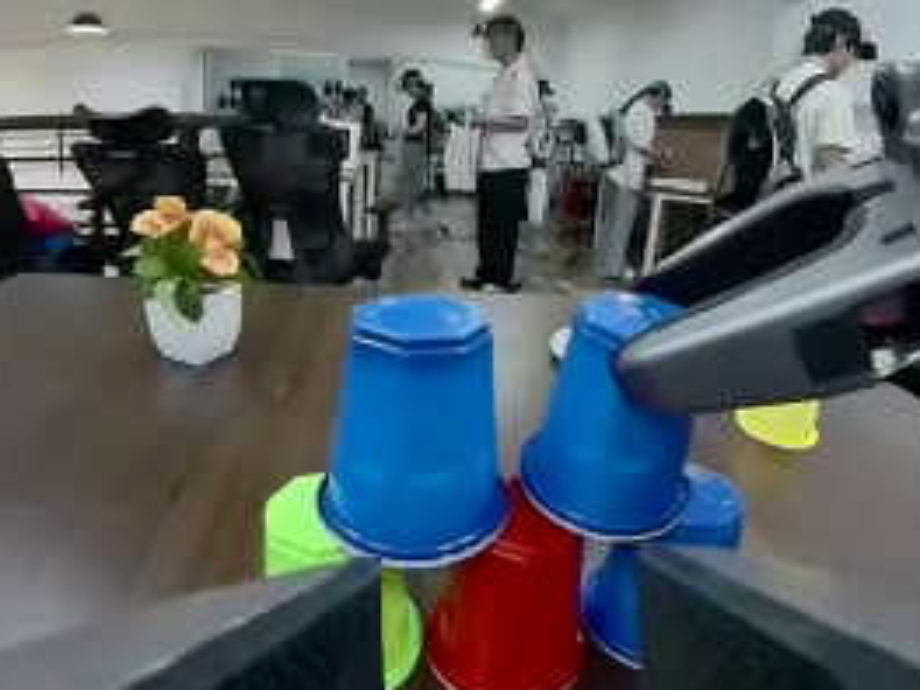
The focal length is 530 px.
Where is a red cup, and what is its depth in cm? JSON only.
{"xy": [505, 621], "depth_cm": 18.1}
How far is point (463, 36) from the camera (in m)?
4.598
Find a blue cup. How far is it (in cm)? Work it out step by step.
Location: (411, 492)
Edges: (337, 432), (494, 432)
Span in the image = 494 - 337 = 157 px
True span ≈ 5.2 cm
Distance from the camera = focal length * true span / span in the image = 530 * 5.2 / 157 = 17.6 cm
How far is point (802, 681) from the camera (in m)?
0.062
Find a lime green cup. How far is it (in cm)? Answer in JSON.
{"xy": [295, 541], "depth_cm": 16.9}
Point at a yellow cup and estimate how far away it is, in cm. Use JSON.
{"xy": [792, 429], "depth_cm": 40.3}
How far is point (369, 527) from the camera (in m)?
0.165
